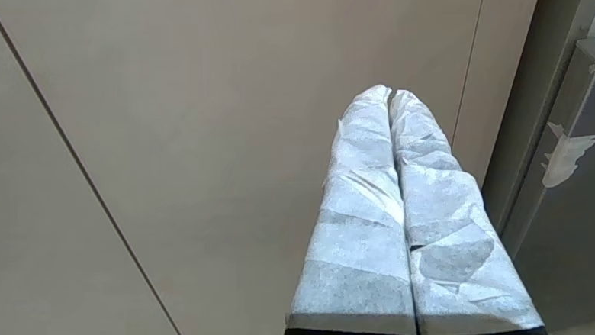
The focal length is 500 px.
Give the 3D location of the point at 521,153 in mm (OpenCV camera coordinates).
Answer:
(326, -21, 695)

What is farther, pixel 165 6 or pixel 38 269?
pixel 38 269

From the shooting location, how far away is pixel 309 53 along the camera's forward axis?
0.562 metres

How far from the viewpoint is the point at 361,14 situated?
1.748 ft

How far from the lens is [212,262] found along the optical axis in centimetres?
84.9

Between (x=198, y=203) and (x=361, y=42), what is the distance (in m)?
0.334

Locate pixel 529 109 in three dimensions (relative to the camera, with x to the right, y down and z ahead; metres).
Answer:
(0.320, -0.080, 0.652)

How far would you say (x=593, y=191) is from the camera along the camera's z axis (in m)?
0.701

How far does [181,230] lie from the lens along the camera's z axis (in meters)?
0.773

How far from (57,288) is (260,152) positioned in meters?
0.419

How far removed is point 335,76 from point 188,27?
0.586ft

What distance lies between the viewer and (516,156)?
2.337 feet

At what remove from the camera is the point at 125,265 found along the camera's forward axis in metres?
0.817

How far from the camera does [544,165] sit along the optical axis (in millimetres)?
662

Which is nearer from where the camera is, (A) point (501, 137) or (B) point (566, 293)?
(A) point (501, 137)

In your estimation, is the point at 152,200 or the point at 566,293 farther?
the point at 566,293

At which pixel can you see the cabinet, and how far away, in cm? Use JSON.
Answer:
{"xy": [200, 44], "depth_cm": 53.6}

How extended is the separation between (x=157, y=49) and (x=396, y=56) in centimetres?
27.1
